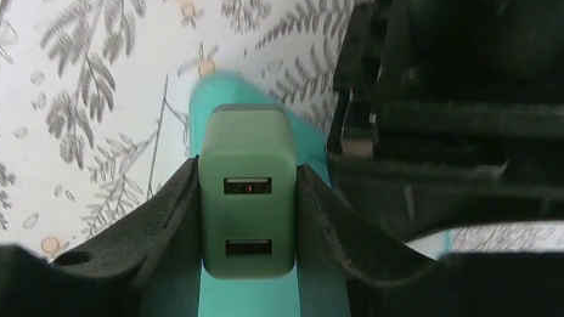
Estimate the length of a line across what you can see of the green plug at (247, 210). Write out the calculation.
Real size ≈ 5.0 cm
Opposite edges: (247, 106), (247, 278)
Size in pixels = 278 - 106 = 172 px
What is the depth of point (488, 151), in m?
0.131
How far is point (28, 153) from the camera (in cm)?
20.7
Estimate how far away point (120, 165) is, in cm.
21.9
